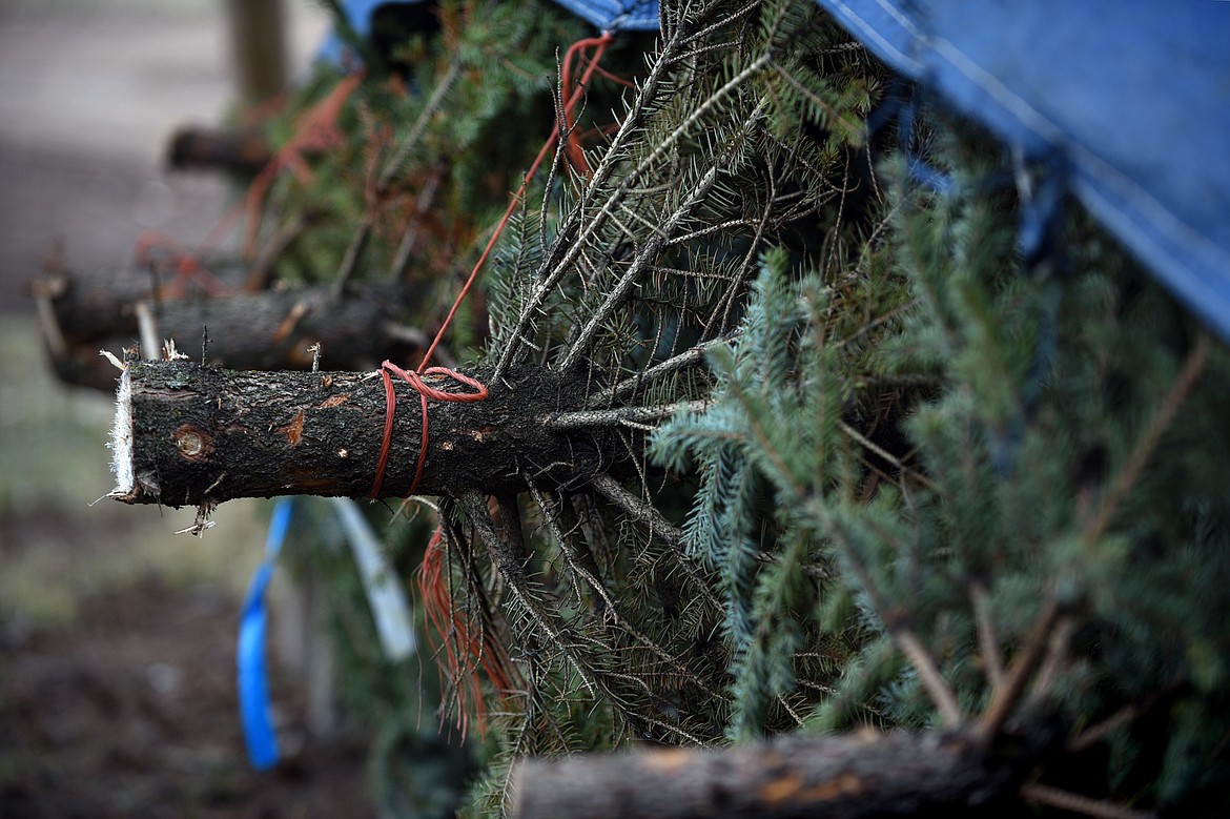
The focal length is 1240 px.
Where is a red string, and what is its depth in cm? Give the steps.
Pixel: (483, 261)
Opposite edges: (371, 497), (605, 32)
Size in the image = √((605 - 371)² + (497 - 32)²) = 521 px
Actual size ≈ 33.8 cm
Depth = focal length · actual size / size in the image = 1240 · 33.8 / 521 = 80.4 cm
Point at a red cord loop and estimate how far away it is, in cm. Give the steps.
Pixel: (422, 398)
Opposite edges: (368, 495), (446, 367)
Size in the image = √((446 - 368)² + (495 - 367)²) = 150 px
Actual size ≈ 8.8 cm
Depth = focal length · actual size / size in the image = 1240 · 8.8 / 150 = 72.7 cm
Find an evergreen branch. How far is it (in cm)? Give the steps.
Pixel: (616, 195)
Opposite edges: (493, 376), (766, 55)
Size in the image = √((766 - 493)² + (376 - 55)²) = 421 px
Actual size ≈ 25.0 cm
Depth = focal length · actual size / size in the image = 1240 · 25.0 / 421 = 73.6 cm
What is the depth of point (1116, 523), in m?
0.516
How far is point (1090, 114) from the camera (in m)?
0.552
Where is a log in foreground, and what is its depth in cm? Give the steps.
Pixel: (337, 434)
Opposite edges: (113, 434), (624, 446)
Size in the image = √((624 - 113)² + (446 - 434)²) = 511 px
Actual size ≈ 29.4 cm
Depth = focal length · actual size / size in the image = 1240 · 29.4 / 511 = 71.3 cm
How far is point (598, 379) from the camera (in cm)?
76.2
